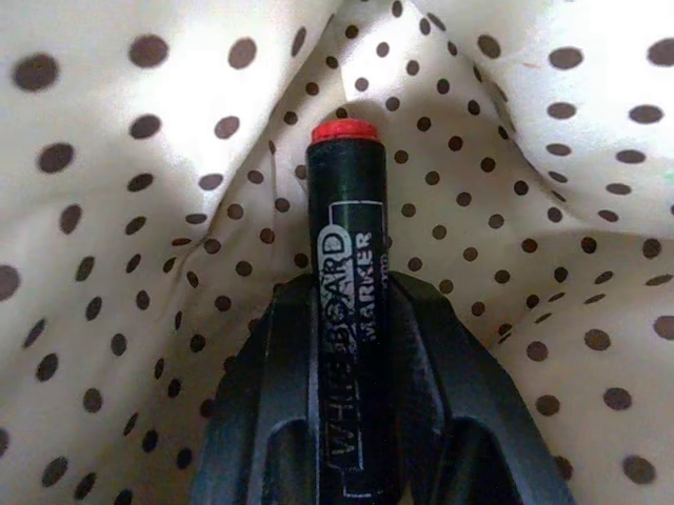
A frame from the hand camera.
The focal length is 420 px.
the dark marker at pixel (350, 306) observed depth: 8.8 cm.
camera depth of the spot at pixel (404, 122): 10.9 cm.
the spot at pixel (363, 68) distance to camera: 10.9 cm.
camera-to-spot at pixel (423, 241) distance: 11.1 cm.
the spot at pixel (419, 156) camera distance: 11.0 cm.
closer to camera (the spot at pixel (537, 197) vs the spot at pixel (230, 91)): The spot at pixel (230, 91).
